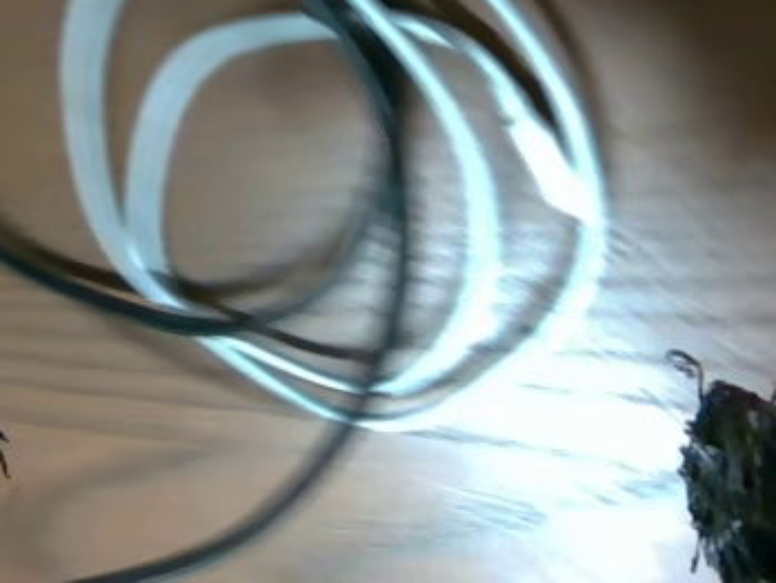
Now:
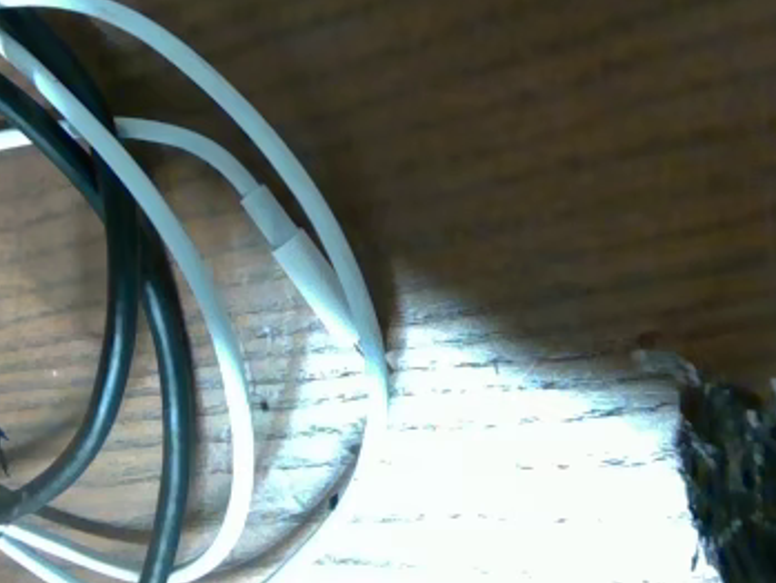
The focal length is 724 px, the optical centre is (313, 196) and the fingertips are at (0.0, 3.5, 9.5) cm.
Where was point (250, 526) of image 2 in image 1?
[447, 352]
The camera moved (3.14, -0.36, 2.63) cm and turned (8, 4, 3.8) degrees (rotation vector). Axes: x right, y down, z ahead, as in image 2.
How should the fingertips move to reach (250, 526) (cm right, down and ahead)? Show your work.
Match in image 1: (447, 352)
Lens distortion: small
With the camera's turn undone = (447, 352) rotated by (-8, -4, -3.8) degrees = (413, 451)
Parallax in x = 413 - 250 = 163 px
Pixels from centre = 413 - 313 = 100 px
Depth = (focal length * move right - pixels from centre * move ahead) / parallax = (724 * 3.14 - 100 * 2.63) / 163 = (2273.36 - 263) / 163 = 2010.36 / 163 = 12.3 cm
Right of the camera = (x - centre x) * depth / focal length = (250 - 313) * 12.3 / 724 = -1.1 cm
Down from the camera = (y - centre y) * depth / focal length = (526 - 196) * 12.3 / 724 = 5.6 cm
From the fingertips = (right, down, depth) - fingertips = (-1.1, 5.6, 12.3) - (0.0, 3.5, 9.5) = (-1.1, 2.1, 2.8) cm
Between the fingers? no
